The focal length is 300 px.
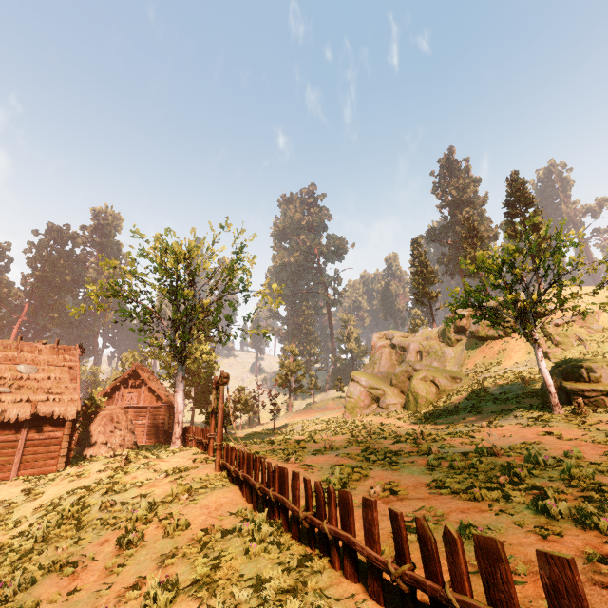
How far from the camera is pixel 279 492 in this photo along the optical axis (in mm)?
7066

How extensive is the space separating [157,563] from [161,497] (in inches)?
164

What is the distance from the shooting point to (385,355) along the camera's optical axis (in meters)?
45.2

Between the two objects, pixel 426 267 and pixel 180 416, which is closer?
pixel 180 416

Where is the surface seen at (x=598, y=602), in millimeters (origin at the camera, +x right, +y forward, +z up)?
(3576, 3697, -3634)

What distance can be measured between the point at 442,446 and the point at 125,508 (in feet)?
40.5

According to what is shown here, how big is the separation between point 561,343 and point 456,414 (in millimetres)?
13797

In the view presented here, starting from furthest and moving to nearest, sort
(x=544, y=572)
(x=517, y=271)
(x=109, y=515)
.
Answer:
1. (x=517, y=271)
2. (x=109, y=515)
3. (x=544, y=572)

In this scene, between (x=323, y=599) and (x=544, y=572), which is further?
(x=323, y=599)

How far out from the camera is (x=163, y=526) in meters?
8.20

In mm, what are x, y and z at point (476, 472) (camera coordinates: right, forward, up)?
(4958, 8742, -4849)

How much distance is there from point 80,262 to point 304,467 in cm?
8754

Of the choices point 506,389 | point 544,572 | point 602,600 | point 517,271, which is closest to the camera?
point 544,572

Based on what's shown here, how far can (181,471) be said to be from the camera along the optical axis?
12.1m

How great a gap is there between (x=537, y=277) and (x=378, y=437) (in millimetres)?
32319

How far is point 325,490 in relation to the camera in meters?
8.64

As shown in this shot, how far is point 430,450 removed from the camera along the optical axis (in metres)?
12.0

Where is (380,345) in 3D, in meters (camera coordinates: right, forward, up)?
(12.62, 50.16, -6.82)

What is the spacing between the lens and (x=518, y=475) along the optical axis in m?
8.31

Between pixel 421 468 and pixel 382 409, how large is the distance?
22656 millimetres

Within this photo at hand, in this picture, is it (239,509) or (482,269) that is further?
(482,269)

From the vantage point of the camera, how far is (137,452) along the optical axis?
56.8 feet

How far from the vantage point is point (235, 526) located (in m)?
7.21
